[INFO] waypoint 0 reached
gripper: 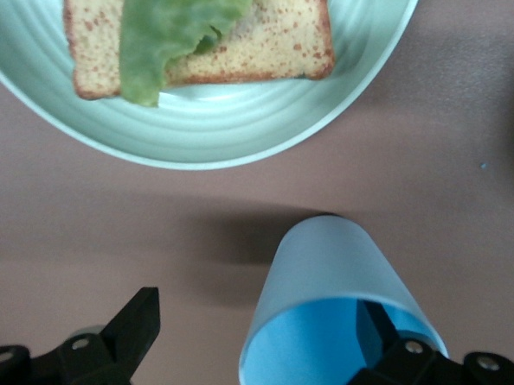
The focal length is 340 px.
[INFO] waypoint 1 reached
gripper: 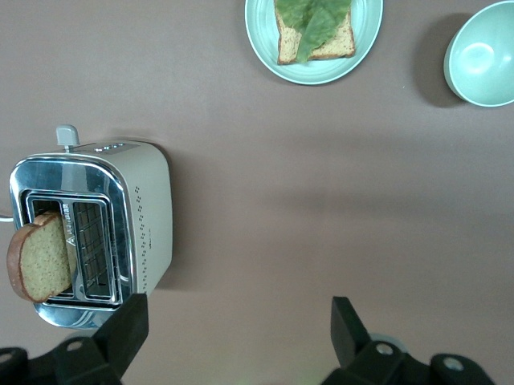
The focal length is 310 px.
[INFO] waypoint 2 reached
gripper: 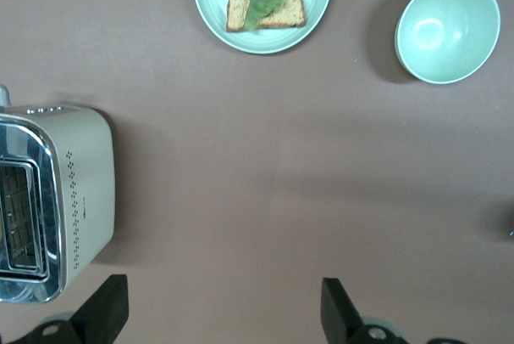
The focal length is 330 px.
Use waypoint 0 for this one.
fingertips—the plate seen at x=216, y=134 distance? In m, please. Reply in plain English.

Distance is 0.09 m.

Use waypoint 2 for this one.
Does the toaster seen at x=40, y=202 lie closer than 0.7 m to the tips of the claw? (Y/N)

Y

